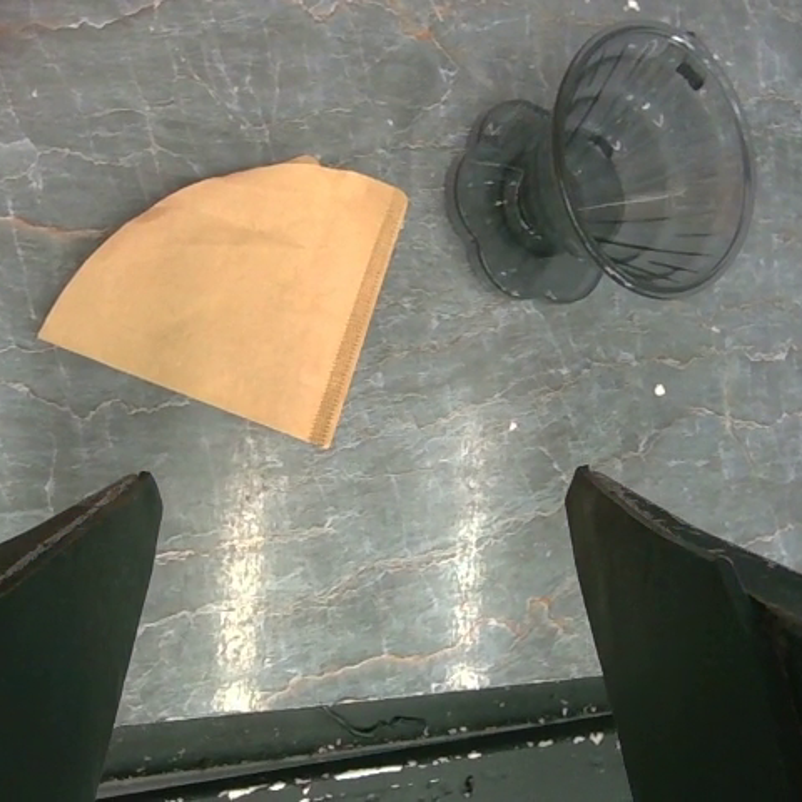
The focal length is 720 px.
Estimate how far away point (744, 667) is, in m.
0.08
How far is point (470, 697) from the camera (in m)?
0.34
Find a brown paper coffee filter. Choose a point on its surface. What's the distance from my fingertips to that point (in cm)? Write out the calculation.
Where the fingertips would meet: at (363, 493), depth ≈ 14.9 cm
Brown paper coffee filter: at (216, 301), depth ≈ 27.7 cm
Forward = object depth - fingertip depth = 27.7 - 14.9 = 12.8 cm
Right of the fingertips ≈ -5.8 cm
Down from the fingertips ≈ -5.7 cm
Total distance = √(forward² + right² + down²) = √(12.8² + (-5.8)² + (-5.7)²) = 15.2 cm
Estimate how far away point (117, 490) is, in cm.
12.9
